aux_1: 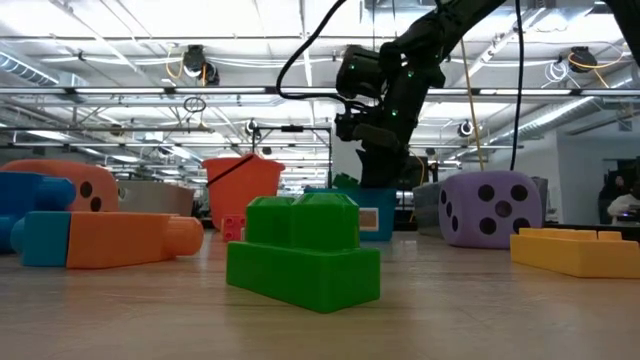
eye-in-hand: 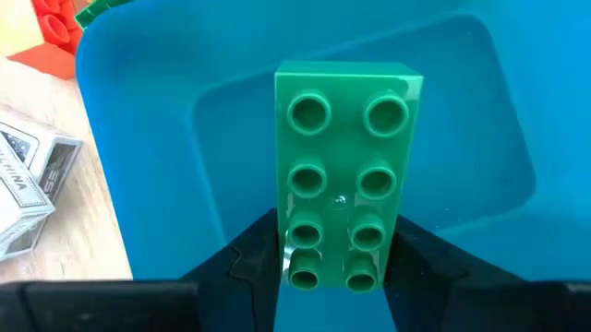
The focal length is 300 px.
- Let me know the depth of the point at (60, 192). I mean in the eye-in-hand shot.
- 16.0 cm
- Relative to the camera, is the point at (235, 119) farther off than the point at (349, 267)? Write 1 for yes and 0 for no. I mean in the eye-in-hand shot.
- 1
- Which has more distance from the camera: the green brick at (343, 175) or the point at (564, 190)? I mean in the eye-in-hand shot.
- the point at (564, 190)
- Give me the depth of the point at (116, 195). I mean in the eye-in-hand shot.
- 9.6 cm
